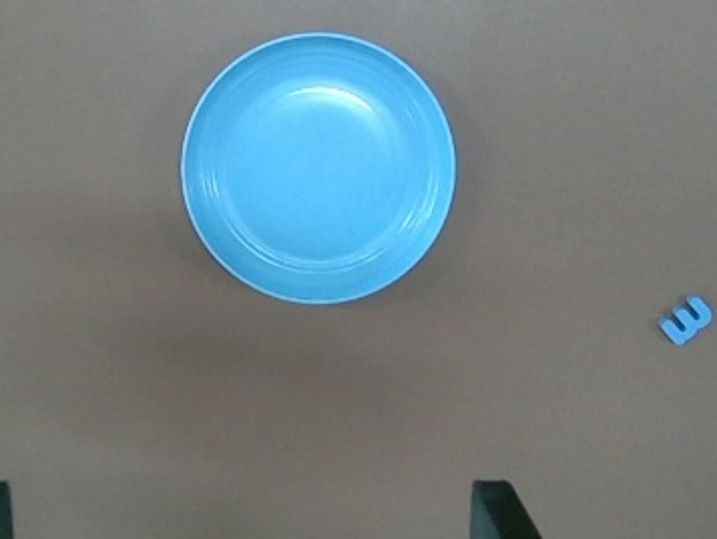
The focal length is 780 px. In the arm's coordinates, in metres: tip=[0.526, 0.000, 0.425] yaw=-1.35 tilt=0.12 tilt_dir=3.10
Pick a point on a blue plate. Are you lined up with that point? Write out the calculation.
Blue plate: pixel (320, 165)
Spot straight below the gripper: (296, 170)
Error right in the picture ≈ 0.017 m
Error up in the picture ≈ 0.003 m
Picture right, in the arm's axes = (cos(yaw), sin(yaw)) = (cos(-1.35), sin(-1.35)) = (0.219, -0.976)
Picture up, in the arm's axes = (-sin(yaw), cos(yaw)) = (0.976, 0.219)
Move = error right × picture right + error up × picture up = 0.017 × (0.219, -0.976) + 0.003 × (0.976, 0.219) = (0.007, -0.016) m
New position = tip + move = (0.526, 0.000) + (0.007, -0.016) = (0.533, -0.016) m
Length of the move = √(0.007² + (-0.016)²) = 0.017 m
Lined up (within 0.02 m)? 0.017 < 0.02, so yes
